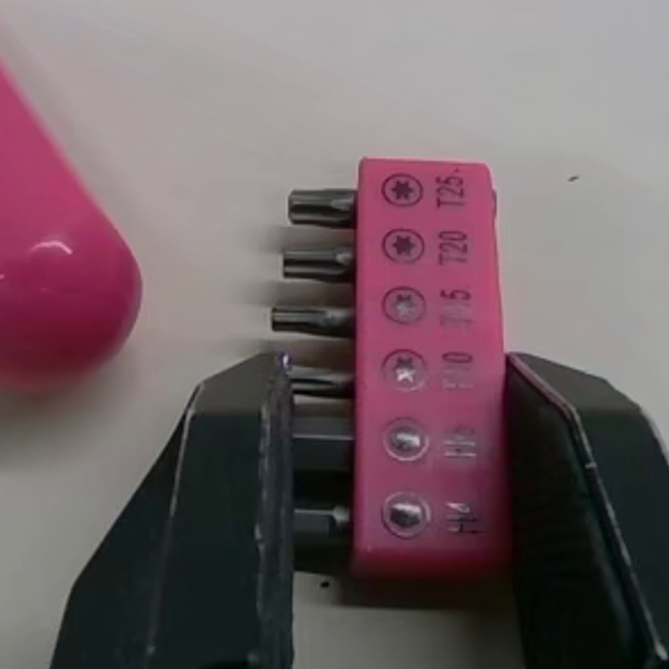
(1) How much jaw opening does the pink studded grip near <429, 488> require, in centimeters? Leave out the unit.
Solution: 1.6
(2) What is the depth value of the pink hammer, in centimeters? Leave out the unit.
Solution: 8.8
(3) Distance between the pink studded grip near <429, 488> and the pink hammer near <28, 273> please
I need it in centimeters. Leave out the unit.
Solution: 4.5
